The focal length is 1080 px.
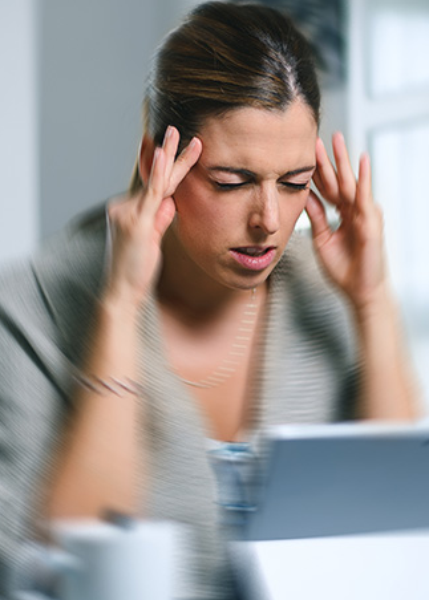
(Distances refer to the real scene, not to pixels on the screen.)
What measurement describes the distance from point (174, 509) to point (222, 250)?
0.26m

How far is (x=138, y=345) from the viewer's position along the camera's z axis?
3.58ft

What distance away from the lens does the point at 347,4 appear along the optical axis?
111 inches

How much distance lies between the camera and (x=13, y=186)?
346cm

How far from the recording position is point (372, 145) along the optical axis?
2669 mm

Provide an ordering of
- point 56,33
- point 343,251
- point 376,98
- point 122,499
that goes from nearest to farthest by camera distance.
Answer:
point 122,499 < point 343,251 < point 376,98 < point 56,33

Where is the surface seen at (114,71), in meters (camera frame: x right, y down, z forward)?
(-0.33, -0.76, 3.55)

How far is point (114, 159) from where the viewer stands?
343cm

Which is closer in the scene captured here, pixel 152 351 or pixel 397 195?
pixel 152 351

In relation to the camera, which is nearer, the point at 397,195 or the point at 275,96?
the point at 275,96

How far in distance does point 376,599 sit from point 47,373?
1.46 ft

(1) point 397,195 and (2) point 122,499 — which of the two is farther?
(1) point 397,195

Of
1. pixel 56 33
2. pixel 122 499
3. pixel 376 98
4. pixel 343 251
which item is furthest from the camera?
pixel 56 33

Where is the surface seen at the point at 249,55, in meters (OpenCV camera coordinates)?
(0.03, -0.24, 1.03)

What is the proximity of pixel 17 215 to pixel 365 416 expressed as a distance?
2460 mm

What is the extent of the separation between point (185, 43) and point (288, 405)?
389 millimetres

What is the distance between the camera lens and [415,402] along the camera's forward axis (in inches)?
47.9

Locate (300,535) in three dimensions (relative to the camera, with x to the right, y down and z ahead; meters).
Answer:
(0.06, 0.17, 0.77)

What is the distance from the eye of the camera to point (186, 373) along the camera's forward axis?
1138mm

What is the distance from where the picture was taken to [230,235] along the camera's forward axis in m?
1.03

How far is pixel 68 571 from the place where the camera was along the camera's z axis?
0.68m

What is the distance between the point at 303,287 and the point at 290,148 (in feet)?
0.74

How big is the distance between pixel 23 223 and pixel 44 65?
20.3 inches
